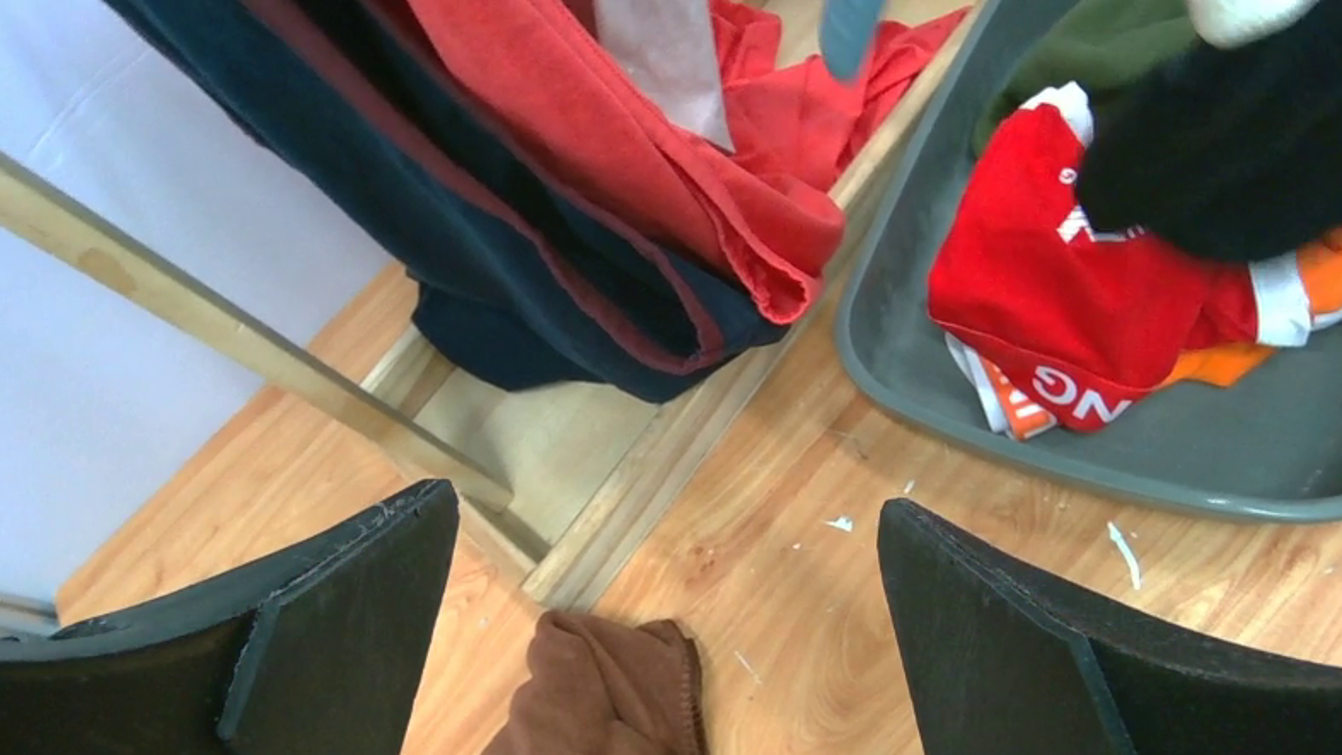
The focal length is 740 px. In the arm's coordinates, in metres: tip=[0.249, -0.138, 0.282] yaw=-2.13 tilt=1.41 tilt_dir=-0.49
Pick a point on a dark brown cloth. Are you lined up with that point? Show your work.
Dark brown cloth: at (597, 750)
Going straight down, the gripper lands at: (876, 706)
Error right in the picture ≈ -0.127 m
Error up in the picture ≈ -0.023 m
Picture right, in the arm's axes = (cos(yaw), sin(yaw)) = (cos(-2.13), sin(-2.13)) = (-0.531, -0.848)
Picture up, in the arm's axes = (-sin(yaw), cos(yaw)) = (0.848, -0.531)
Move = error right × picture right + error up × picture up = -0.127 × (-0.531, -0.848) + (-0.023) × (0.848, -0.531) = (0.048, 0.120) m
New position = tip + move = (0.249, -0.138) + (0.048, 0.120) = (0.297, -0.018) m
Length of the move = √(0.048² + 0.120²) = 0.129 m
Lined up (within 0.02 m)? 0.129 ≥ 0.02, so no
